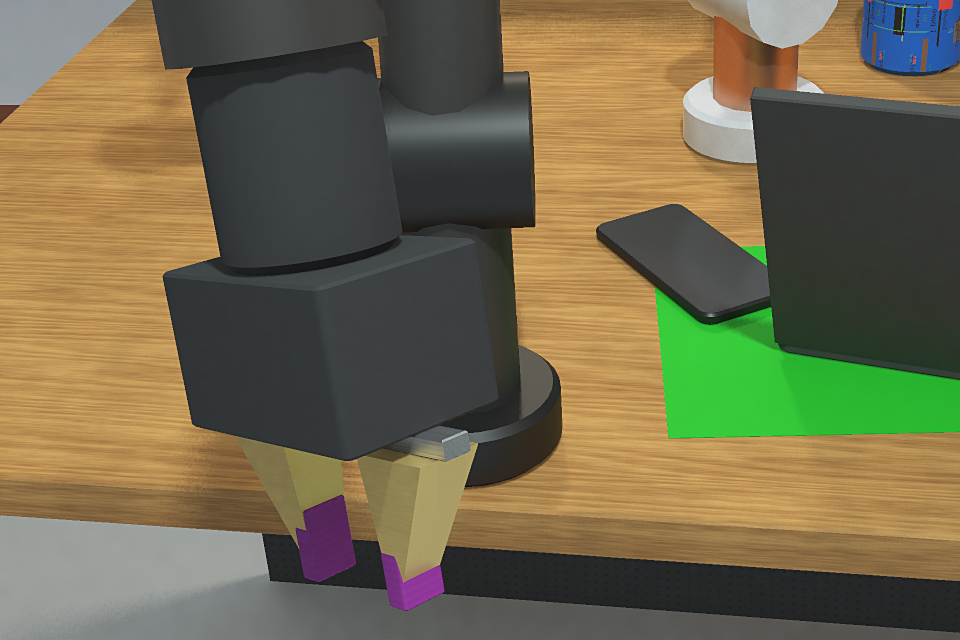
The phone at column 690, row 262 and the spot at column 688, row 152: which of them is farther from the lens? The spot at column 688, row 152.
So how far away from us is the spot at column 913, row 279 in this picture? 31.9 inches.
whether the spot at column 699, row 175 is farther from the viewer than the spot at column 231, row 299 Yes.
